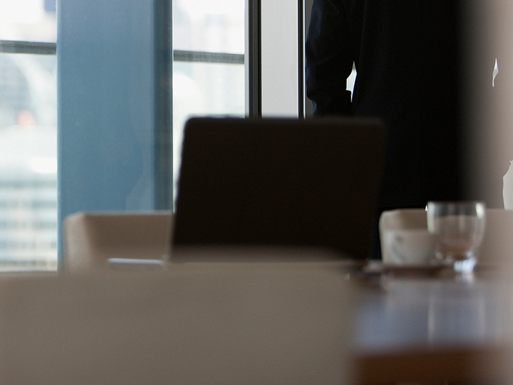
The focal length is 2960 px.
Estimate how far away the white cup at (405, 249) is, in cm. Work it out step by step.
Opposite edges: (382, 247), (435, 247)
True size: about 12.0 cm
Size in pixels = 435 - 382 = 53 px
Depth = focal length * true size / size in pixels = 2960 * 12.0 / 53 = 670.2 cm
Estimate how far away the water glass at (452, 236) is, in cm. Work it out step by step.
Opposite edges: (461, 201), (461, 273)
True size: about 16.1 cm
Size in pixels = 273 - 201 = 72 px
Depth = focal length * true size / size in pixels = 2960 * 16.1 / 72 = 661.9 cm
